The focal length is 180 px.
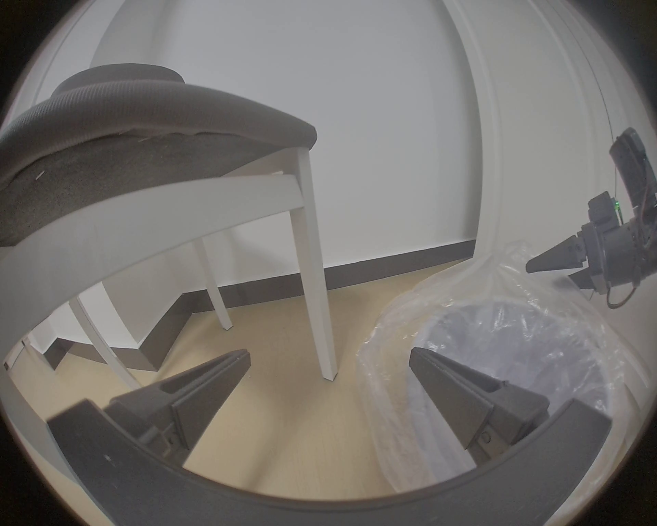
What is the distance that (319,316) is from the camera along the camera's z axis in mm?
262

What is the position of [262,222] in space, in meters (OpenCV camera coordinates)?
(-0.205, -0.124, 0.520)

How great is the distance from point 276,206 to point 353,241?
0.466 metres

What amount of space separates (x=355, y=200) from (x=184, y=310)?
2.370 feet

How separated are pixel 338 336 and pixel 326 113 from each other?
64.2 centimetres

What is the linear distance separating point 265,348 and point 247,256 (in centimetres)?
29.2

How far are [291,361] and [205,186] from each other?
406 millimetres

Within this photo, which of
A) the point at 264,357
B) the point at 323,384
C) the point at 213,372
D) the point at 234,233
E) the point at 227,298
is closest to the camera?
the point at 213,372

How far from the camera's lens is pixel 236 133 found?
104 mm

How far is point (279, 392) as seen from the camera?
309 millimetres

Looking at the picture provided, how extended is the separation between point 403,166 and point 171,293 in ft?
2.994

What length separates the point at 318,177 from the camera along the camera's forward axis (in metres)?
0.505

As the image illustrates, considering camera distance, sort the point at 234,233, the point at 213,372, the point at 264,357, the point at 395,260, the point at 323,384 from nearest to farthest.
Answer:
1. the point at 213,372
2. the point at 323,384
3. the point at 264,357
4. the point at 234,233
5. the point at 395,260

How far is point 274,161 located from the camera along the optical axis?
0.618 ft

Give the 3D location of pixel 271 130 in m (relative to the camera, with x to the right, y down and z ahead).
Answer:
(-0.048, -0.111, 0.123)

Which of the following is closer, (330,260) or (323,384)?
(323,384)

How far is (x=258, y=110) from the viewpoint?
10.4 cm

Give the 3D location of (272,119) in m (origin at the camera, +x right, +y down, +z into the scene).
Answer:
(-0.046, -0.118, 0.116)

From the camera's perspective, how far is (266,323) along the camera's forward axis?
0.515 m

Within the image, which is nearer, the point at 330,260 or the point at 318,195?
the point at 318,195

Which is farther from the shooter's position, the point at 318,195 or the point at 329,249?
the point at 329,249

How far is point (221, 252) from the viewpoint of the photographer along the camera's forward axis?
0.521m

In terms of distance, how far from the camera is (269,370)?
1.190 ft
